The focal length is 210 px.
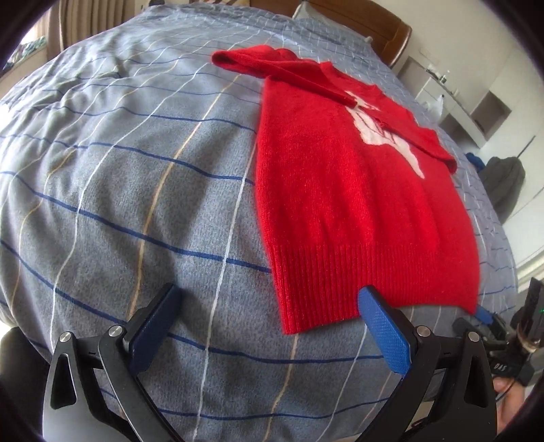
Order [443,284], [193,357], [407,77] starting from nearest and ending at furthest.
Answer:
[193,357], [443,284], [407,77]

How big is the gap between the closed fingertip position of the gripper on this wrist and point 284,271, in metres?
0.02

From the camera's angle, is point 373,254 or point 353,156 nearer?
point 373,254

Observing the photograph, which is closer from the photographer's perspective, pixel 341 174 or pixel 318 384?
pixel 318 384

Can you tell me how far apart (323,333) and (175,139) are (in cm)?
16.2

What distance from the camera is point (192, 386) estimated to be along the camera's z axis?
0.08m

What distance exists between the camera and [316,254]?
0.12 metres

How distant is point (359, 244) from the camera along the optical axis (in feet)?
0.43

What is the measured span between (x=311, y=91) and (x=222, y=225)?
23.0cm

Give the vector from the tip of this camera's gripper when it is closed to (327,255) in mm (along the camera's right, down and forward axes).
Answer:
(35, -17, -10)

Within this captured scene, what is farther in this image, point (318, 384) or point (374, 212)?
point (374, 212)

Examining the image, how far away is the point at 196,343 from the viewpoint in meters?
0.09

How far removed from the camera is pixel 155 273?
3.69 inches

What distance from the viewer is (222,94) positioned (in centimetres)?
17.6

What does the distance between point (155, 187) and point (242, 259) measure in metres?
0.07

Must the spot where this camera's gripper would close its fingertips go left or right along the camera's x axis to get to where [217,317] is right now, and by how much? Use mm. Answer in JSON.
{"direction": "left", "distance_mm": 26}

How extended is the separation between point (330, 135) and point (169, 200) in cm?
15.3

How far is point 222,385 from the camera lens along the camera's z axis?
0.291 ft

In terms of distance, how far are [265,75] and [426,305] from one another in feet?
1.04

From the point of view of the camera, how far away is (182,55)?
0.22m

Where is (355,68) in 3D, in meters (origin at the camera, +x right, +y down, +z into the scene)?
(0.299, -0.541, 0.525)

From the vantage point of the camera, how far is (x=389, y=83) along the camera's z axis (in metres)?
0.66

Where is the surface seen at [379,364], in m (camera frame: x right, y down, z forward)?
(0.084, 0.105, 0.115)

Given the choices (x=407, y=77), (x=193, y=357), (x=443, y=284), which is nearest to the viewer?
(x=193, y=357)

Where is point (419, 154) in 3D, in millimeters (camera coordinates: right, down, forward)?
(233, -111, 249)

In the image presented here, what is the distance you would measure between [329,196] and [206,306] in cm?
10.6

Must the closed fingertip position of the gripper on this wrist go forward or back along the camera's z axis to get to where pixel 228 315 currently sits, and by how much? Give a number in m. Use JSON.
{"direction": "back", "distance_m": 0.031}
